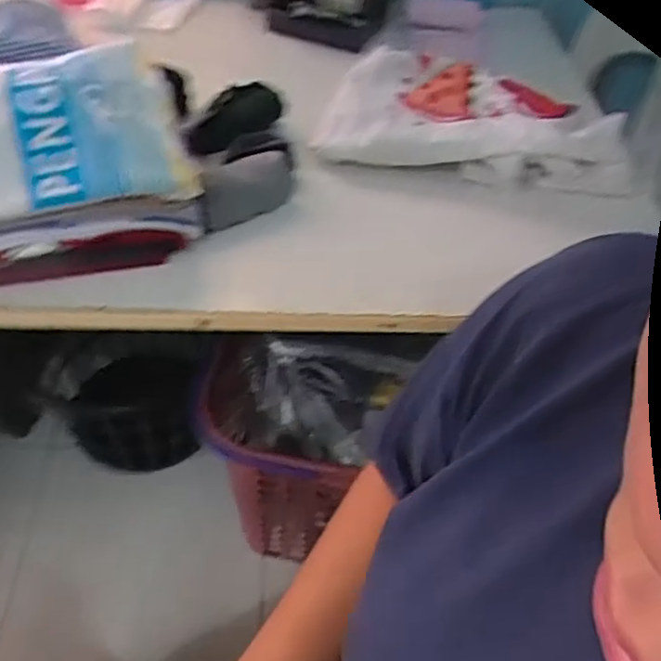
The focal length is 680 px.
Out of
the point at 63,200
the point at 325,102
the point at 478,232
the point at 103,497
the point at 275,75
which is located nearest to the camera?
the point at 63,200

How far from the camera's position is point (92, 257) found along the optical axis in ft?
1.940

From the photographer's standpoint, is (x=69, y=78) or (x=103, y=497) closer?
(x=69, y=78)

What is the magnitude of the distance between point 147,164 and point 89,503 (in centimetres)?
82.9

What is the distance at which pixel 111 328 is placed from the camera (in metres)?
0.587

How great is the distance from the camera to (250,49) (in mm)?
955

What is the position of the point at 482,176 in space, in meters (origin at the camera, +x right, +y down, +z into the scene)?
(0.159, -0.161, 0.714)

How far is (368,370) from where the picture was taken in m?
0.900

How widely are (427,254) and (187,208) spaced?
0.249 m

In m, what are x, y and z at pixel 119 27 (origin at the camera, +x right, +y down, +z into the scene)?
(-0.297, -0.426, 0.959)

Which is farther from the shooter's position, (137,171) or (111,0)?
(111,0)

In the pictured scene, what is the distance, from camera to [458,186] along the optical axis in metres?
0.727

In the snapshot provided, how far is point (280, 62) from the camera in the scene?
0.929 metres

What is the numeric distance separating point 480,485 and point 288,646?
18.3 cm

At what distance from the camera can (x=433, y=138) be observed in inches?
28.22

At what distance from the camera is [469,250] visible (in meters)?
0.707

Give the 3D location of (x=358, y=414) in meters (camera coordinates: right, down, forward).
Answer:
(0.037, 0.110, 0.892)

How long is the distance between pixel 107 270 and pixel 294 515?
0.504 m

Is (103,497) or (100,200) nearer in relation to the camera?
(100,200)

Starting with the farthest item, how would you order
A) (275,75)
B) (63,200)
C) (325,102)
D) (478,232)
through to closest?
(275,75), (325,102), (478,232), (63,200)

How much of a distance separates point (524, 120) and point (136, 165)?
409mm

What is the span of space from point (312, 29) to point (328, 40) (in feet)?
0.098

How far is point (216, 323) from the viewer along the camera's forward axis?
0.587m
